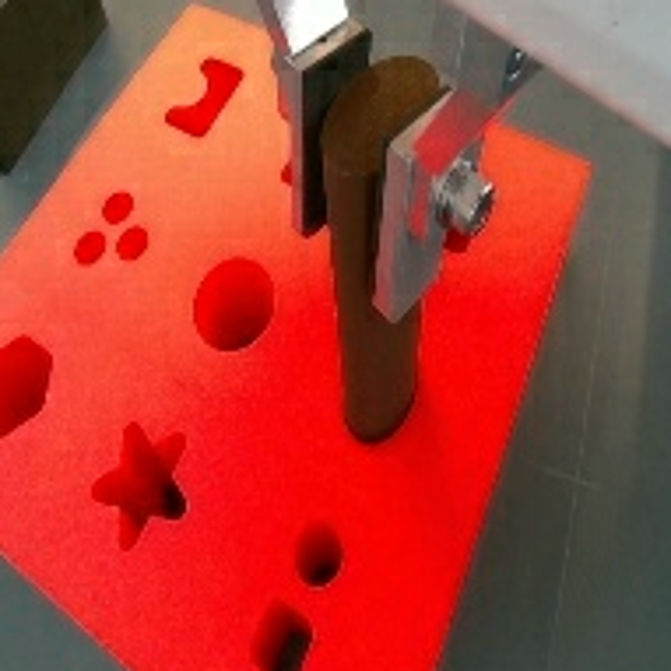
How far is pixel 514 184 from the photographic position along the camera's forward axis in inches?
9.64

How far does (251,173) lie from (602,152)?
0.203 m

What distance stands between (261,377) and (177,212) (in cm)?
7.8

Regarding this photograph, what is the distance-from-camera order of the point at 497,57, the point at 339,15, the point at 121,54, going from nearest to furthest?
the point at 497,57, the point at 339,15, the point at 121,54

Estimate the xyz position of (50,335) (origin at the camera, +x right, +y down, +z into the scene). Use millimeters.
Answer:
(-122, 0, 234)

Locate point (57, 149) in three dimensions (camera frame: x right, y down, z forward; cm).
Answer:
(-17.9, -9.0, 35.2)

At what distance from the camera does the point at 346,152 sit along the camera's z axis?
0.423 ft

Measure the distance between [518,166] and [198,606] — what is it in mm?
191

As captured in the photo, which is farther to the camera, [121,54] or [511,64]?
[121,54]

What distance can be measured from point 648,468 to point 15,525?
0.859 ft

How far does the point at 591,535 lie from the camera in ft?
0.767

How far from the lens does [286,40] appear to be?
0.415 ft

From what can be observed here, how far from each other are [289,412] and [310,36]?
0.111 metres

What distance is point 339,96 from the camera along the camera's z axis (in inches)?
5.36

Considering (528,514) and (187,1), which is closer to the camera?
(528,514)

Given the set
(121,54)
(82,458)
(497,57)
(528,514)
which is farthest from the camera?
(121,54)

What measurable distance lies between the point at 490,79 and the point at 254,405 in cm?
14.2

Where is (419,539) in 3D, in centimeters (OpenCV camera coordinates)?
(2.9, 5.3, 18.8)

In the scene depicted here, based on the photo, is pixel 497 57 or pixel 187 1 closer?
pixel 497 57

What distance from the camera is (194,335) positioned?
227 millimetres

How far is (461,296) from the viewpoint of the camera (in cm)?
22.5

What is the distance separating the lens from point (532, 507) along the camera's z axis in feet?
0.788

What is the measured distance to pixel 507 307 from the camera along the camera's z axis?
0.221 metres
